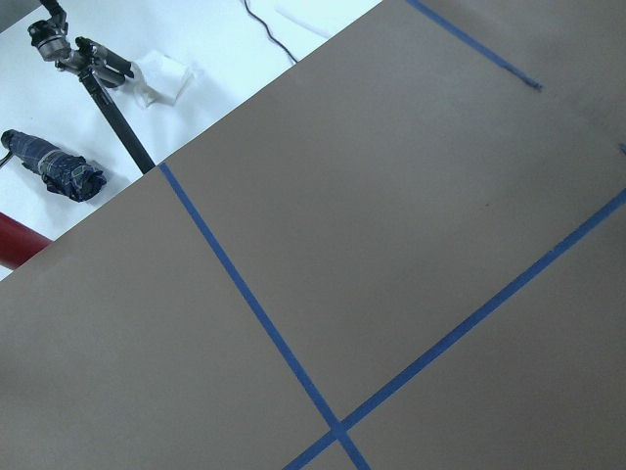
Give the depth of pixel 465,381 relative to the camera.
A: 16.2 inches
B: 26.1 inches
A

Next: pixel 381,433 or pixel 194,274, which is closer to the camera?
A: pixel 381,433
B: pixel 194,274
A

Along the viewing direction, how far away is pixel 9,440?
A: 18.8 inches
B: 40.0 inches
A

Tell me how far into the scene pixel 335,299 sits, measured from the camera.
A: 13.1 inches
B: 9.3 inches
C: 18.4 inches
C

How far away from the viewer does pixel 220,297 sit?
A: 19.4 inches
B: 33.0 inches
A

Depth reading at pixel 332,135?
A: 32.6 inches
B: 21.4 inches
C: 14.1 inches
B

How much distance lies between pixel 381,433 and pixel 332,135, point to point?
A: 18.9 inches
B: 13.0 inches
B

